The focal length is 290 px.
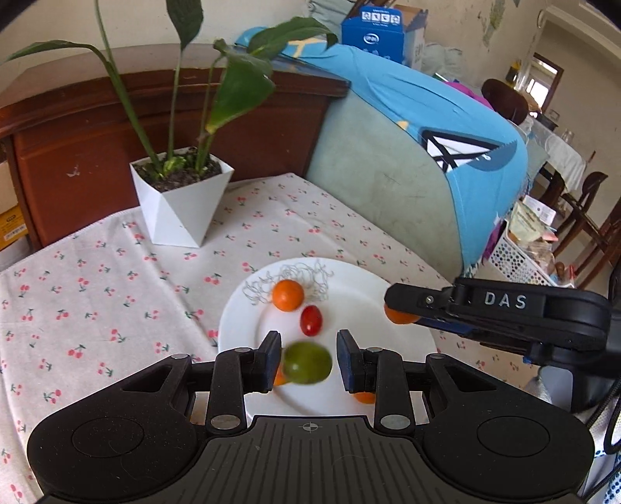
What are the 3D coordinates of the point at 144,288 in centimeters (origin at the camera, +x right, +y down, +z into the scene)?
(-16.0, 1.9, 24.4)

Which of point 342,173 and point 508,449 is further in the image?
point 342,173

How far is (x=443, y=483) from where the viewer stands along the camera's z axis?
39 mm

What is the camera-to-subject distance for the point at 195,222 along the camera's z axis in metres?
0.278

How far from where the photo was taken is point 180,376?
80 millimetres

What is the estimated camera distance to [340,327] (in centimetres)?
27.1

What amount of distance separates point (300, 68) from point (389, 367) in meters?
0.430

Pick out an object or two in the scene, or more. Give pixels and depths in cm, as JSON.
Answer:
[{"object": "orange mandarin", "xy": [287, 295], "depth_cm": 25.4}, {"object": "white faceted plant pot", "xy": [181, 206], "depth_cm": 24.7}, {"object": "white plate", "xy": [349, 287], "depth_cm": 30.6}, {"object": "brown wooden cabinet", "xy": [78, 155], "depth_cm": 20.4}, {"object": "blue cloth", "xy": [446, 128], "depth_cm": 33.0}, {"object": "small red tomato", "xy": [311, 320], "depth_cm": 24.8}]

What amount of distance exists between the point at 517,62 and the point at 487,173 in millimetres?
3061

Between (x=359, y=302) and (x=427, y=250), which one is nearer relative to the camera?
(x=359, y=302)

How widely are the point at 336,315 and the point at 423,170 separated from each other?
0.820ft

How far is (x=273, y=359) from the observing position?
0.118 metres

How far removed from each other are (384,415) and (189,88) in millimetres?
315

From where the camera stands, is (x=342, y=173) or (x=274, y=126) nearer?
(x=274, y=126)

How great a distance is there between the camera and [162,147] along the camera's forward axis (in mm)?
277

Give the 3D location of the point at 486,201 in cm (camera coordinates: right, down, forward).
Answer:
(23.5, -9.0, 33.3)

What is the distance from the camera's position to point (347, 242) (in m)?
0.372

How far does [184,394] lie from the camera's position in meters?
0.078
